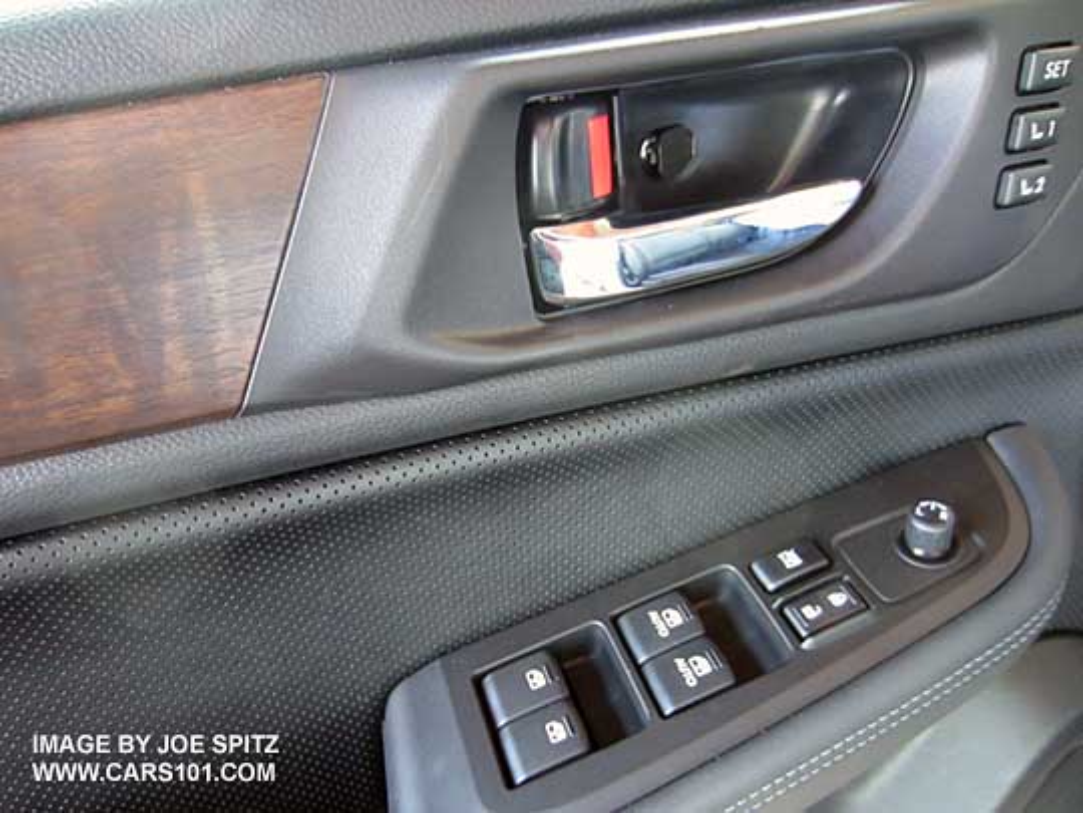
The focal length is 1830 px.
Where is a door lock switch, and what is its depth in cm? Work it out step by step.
Location: (568, 157)
Edges: (558, 219), (578, 99)
Apparent span = √((578 − 558)² + (219 − 99)²) = 122 px
Real span ≈ 3.8 cm
Depth = focal length × real span ÷ apparent span = 1830 × 3.8 ÷ 122 = 57.0 cm
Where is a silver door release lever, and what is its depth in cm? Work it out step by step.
Location: (678, 245)
Edges: (534, 274), (859, 197)
Apparent span = √((859 − 534)² + (274 − 197)²) = 334 px
Real span ≈ 10.8 cm
Depth = focal length × real span ÷ apparent span = 1830 × 10.8 ÷ 334 = 59.2 cm
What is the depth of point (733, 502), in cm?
64.9
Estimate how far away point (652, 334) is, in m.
0.596
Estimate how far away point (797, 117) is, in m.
0.605
